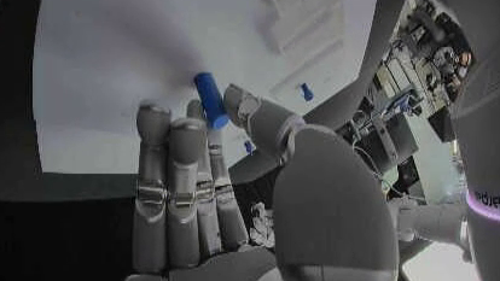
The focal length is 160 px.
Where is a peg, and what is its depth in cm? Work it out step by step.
Pixel: (208, 97)
Edge pixels: (202, 72), (220, 128)
Size in pixels = sqrt((220 - 202)**2 + (128 - 72)**2) = 59 px
Actual size ~ 4.1 cm
Distance from the camera = focal length * actual size / size in pixels = 160 * 4.1 / 59 = 11.1 cm
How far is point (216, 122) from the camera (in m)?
0.115
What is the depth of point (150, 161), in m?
0.076
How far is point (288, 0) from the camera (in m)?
0.102
